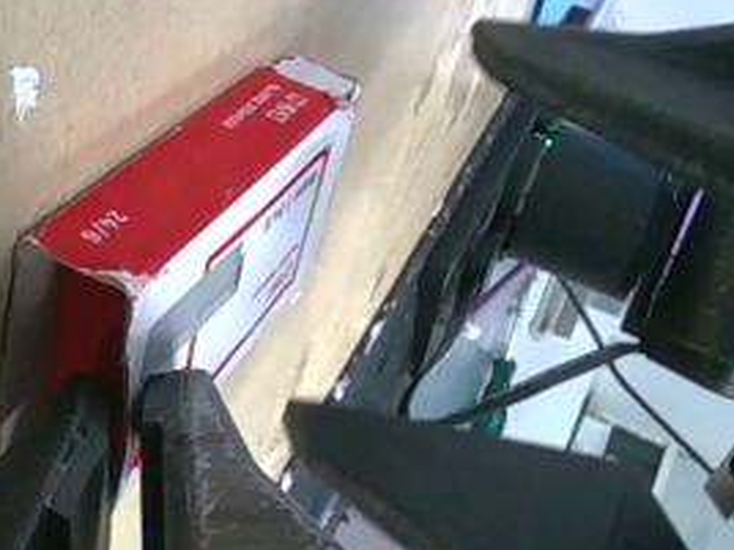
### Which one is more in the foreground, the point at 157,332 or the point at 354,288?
It's the point at 157,332.

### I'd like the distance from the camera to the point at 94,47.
About 5.1 inches.

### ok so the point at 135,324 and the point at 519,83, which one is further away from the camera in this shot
The point at 519,83 is further.

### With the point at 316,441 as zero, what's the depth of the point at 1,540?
-4.5 inches, approximately.

